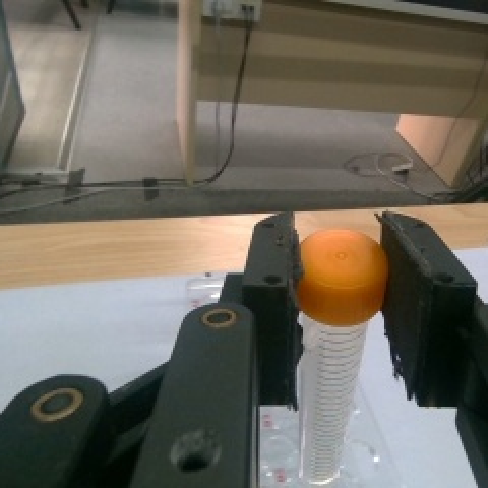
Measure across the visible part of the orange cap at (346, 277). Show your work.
Physical size ≈ 1.7 cm
Endpoints: (303, 277), (385, 277)
Size in pixels = 385 - 303 = 82 px
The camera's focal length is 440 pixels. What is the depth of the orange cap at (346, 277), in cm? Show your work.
Depth = focal length · physical size / size in pixels = 440 · 1.7 / 82 = 9.1 cm
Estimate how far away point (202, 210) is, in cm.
154.3
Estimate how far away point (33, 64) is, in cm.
224.5
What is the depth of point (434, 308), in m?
0.07
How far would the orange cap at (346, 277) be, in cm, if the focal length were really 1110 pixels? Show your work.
Depth = focal length · physical size / size in pixels = 1110 · 1.7 / 82 = 23.0 cm
